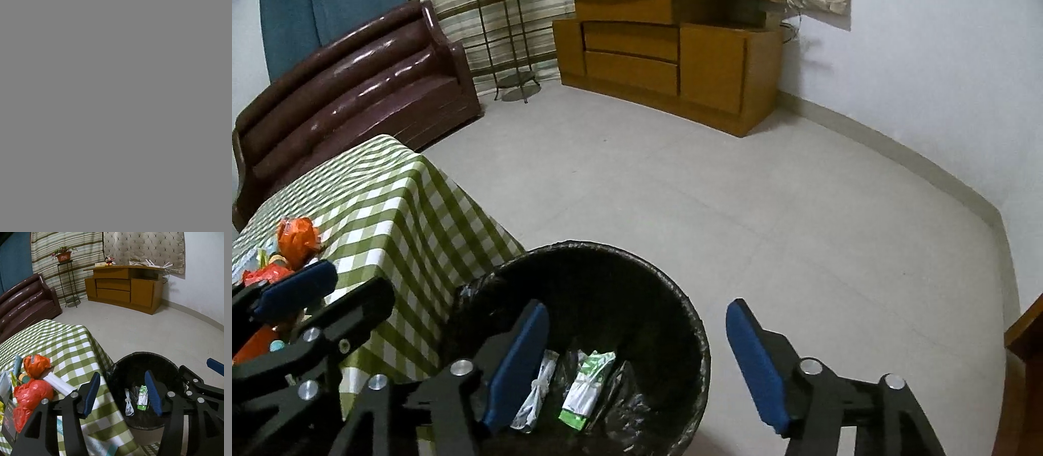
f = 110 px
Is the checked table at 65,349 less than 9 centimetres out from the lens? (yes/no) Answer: No.
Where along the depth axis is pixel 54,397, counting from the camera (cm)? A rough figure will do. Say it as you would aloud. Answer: Thirteen centimetres.
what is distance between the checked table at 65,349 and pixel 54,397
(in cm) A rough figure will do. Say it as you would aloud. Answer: Nine centimetres.
